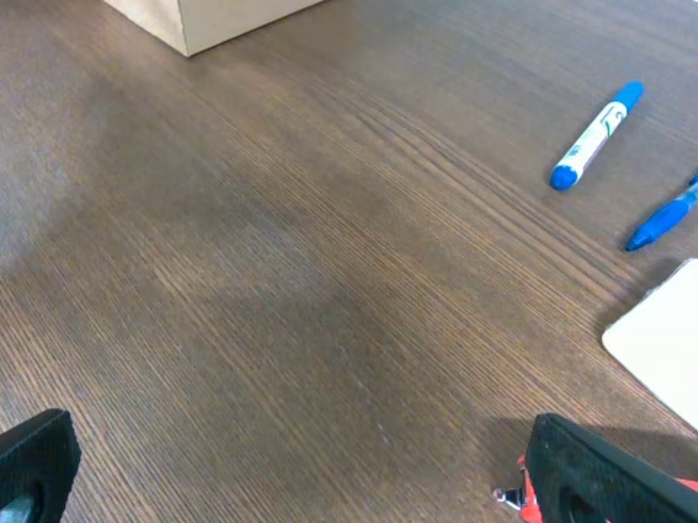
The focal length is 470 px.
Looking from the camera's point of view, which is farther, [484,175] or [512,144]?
[512,144]

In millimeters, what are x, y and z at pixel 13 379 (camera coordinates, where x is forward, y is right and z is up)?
(197, -150, -53)

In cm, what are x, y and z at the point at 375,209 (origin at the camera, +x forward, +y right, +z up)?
(28.4, 1.5, 3.1)

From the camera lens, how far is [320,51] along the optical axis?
0.384m

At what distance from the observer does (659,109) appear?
0.382 metres

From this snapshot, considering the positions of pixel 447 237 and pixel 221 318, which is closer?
pixel 221 318

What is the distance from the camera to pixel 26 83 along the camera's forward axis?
320 millimetres

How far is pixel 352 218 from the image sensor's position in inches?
10.95

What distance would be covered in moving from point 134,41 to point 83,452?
323 millimetres

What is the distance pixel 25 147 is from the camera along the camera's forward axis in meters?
0.283

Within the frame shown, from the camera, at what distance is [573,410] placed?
22.4cm

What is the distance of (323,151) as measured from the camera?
311 mm

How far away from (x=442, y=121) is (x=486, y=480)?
0.783ft

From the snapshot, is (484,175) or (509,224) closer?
(509,224)

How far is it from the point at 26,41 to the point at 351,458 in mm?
398

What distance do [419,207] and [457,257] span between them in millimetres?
41

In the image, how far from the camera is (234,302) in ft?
0.770
